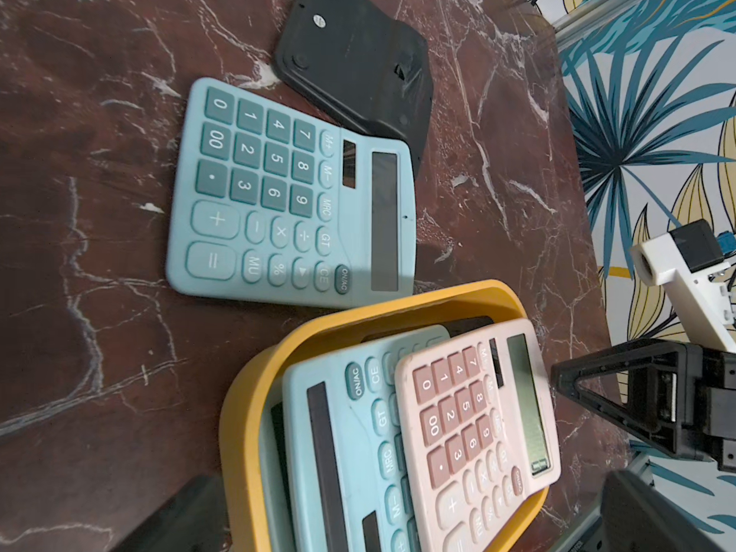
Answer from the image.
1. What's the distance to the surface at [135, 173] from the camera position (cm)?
About 22 centimetres
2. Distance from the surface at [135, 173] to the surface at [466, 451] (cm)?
About 24 centimetres
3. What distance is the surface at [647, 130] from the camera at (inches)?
About 24 inches
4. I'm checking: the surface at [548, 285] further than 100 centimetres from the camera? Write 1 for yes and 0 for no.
0
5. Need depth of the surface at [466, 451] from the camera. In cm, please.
About 24 centimetres
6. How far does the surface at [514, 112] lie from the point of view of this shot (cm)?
About 52 centimetres
